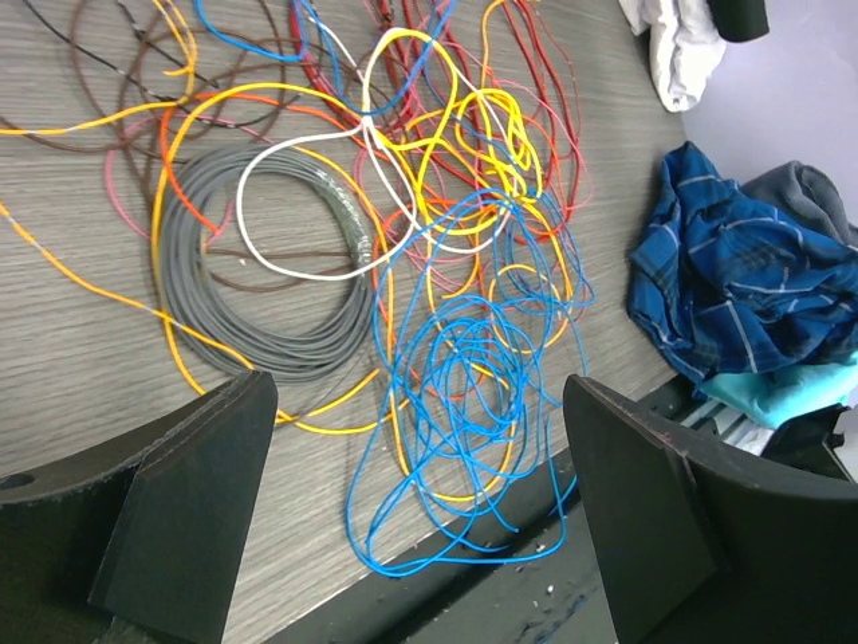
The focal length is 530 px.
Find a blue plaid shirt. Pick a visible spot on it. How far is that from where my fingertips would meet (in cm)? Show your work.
Where the fingertips would meet: pixel (418, 389), depth: about 14.9 cm
Blue plaid shirt: pixel (743, 291), depth: about 49.0 cm
Forward = object depth - fingertip depth = 49.0 - 14.9 = 34.1 cm
Right of the fingertips: about 29.7 cm
Down from the fingertips: about -4.9 cm
Total distance = sqrt(forward^2 + right^2 + down^2) = sqrt(34.1^2 + 29.7^2 + (-4.9)^2) = 45.5 cm
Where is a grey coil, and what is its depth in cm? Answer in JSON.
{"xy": [296, 358], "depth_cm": 26.0}
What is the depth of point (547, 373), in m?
0.394
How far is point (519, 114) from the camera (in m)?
0.398
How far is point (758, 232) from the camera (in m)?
0.512
